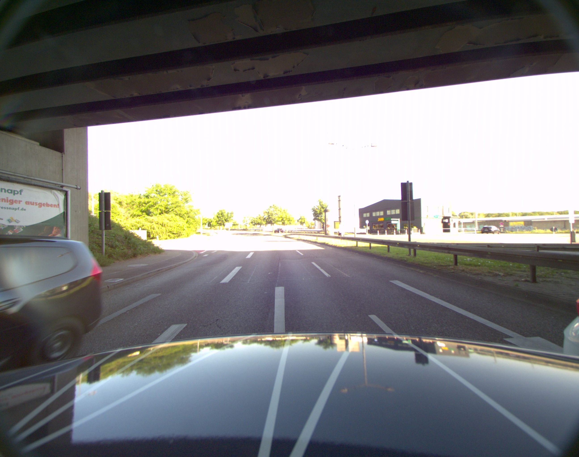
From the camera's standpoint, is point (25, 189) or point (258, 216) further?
point (258, 216)

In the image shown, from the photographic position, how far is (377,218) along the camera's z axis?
51587 mm

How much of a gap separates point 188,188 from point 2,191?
59.5 m

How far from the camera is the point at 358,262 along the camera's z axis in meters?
9.81

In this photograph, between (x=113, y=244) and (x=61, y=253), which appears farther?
(x=113, y=244)

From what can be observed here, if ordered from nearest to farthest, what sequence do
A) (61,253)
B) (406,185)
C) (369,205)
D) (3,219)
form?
(61,253) → (3,219) → (406,185) → (369,205)

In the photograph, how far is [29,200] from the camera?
256 inches

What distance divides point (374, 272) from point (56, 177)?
39.5ft

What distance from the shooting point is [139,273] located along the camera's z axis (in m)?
8.08

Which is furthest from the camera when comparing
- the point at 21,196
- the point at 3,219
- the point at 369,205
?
the point at 369,205

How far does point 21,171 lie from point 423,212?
49.5 metres

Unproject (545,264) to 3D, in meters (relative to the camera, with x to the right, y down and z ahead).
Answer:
(5.14, 0.69, 4.10)

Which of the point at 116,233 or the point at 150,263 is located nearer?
the point at 150,263

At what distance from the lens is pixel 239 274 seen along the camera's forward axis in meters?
8.05

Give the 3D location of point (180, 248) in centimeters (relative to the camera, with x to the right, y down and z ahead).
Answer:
(-1168, 187, 2149)

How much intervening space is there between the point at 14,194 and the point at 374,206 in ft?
182

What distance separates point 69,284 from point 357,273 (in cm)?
708

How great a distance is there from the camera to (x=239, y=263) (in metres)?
10.8

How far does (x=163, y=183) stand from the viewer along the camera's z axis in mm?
53007

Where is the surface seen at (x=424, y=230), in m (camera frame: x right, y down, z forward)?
(26.93, -0.07, 41.03)

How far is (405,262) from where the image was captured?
8.23 m

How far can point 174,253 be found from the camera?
650 inches

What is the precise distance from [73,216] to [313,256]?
11061 millimetres
